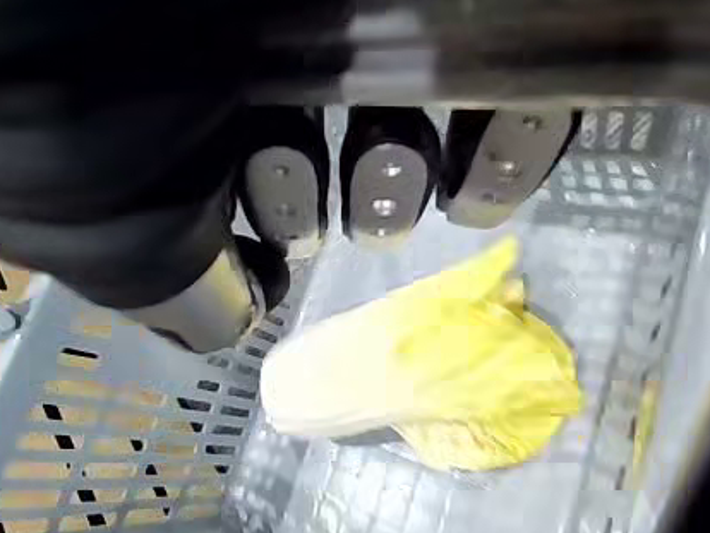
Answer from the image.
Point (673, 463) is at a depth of 7.0 in.
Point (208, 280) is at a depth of 3.3 in.
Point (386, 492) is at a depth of 12.4 in.
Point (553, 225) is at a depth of 12.7 in.
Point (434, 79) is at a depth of 2.3 in.
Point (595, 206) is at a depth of 12.5 in.
